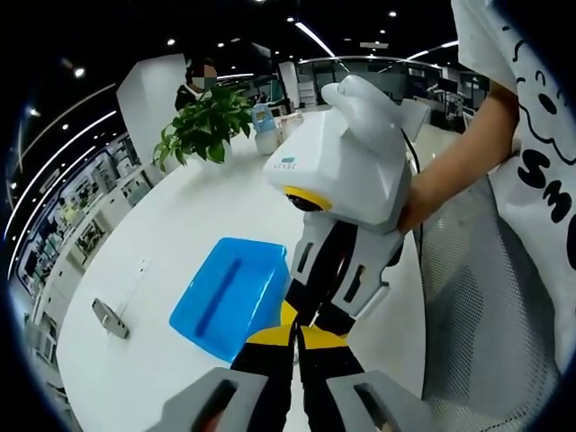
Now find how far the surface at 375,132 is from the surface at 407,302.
23.3 cm.

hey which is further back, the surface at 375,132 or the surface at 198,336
The surface at 198,336.

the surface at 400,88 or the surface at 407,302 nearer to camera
The surface at 407,302.

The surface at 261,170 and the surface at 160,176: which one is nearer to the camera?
The surface at 261,170.

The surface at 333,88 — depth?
8.0 cm.

